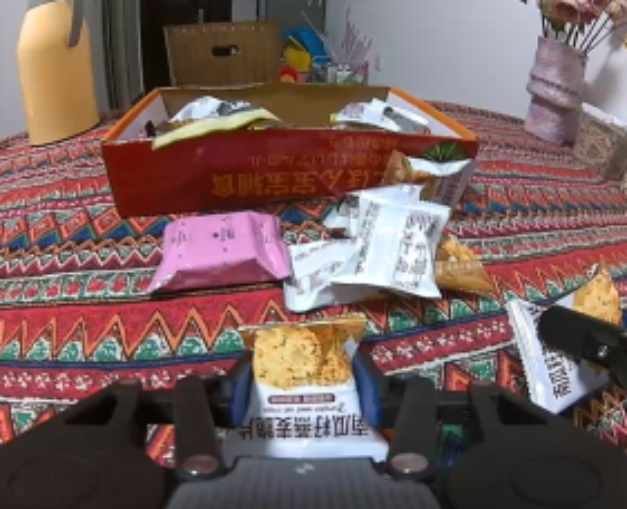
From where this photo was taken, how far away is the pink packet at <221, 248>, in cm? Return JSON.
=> {"answer_cm": 21.6}
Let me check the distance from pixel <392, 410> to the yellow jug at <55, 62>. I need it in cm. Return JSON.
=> {"answer_cm": 62.6}
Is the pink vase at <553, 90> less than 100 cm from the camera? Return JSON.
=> {"answer": true}
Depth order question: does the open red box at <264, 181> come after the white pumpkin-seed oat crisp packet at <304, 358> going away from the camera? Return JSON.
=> {"answer": true}
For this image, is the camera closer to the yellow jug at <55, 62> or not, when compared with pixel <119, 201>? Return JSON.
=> {"answer": false}
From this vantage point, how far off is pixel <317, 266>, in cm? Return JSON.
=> {"answer_cm": 22.1}
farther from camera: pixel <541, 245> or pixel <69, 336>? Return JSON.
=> {"answer": "pixel <541, 245>"}
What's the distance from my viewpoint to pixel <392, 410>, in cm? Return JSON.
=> {"answer_cm": 9.6}
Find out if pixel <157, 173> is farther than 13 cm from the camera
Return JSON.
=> {"answer": true}
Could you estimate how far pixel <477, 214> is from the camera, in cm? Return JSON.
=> {"answer_cm": 32.1}
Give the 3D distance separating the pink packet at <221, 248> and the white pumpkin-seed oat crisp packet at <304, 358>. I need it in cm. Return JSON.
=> {"answer_cm": 10.6}
